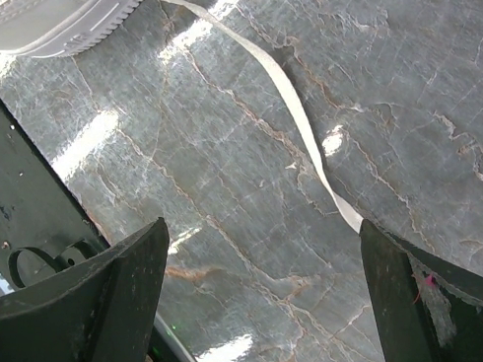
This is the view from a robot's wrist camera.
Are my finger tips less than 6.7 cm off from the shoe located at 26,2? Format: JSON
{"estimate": false}

